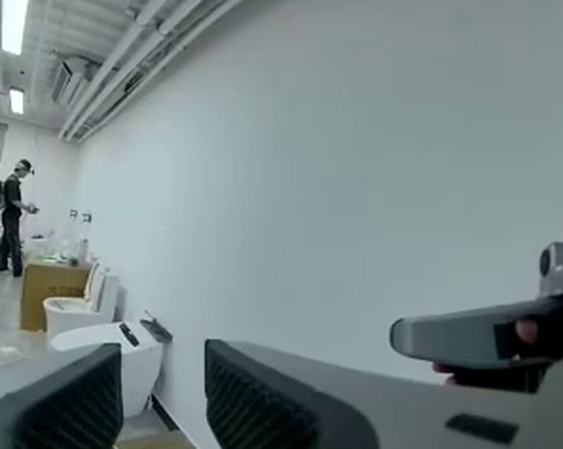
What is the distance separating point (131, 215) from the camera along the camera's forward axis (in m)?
2.131

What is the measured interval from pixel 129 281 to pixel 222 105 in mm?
1481

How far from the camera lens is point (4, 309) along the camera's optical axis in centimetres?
178.8

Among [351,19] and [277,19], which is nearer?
[351,19]

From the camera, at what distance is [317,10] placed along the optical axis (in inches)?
47.04

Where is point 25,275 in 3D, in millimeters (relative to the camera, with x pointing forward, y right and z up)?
(1675, -2006, -472)

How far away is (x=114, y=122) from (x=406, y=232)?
3248 mm

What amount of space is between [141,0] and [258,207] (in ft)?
5.608

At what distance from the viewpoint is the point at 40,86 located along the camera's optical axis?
2.560 meters

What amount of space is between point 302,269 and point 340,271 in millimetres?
152

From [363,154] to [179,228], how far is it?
1124 mm

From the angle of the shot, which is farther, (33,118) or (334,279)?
(33,118)

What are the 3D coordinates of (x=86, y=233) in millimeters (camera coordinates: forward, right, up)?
(2893, -2306, -145)

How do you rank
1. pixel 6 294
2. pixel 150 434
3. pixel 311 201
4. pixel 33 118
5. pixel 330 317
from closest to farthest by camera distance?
1. pixel 330 317
2. pixel 311 201
3. pixel 150 434
4. pixel 6 294
5. pixel 33 118

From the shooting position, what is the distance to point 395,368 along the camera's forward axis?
85.0 centimetres

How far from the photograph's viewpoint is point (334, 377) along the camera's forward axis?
0.083m

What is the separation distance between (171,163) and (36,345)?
177.4 centimetres

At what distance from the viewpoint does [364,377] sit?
0.084m

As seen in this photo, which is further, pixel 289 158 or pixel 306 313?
pixel 289 158

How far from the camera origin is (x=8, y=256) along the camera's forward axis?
2.639 metres

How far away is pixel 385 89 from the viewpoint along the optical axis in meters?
0.984

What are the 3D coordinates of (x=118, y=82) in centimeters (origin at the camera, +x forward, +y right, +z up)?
(218.3, -143.4, 136.5)

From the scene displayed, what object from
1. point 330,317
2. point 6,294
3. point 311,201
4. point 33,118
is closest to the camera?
point 330,317
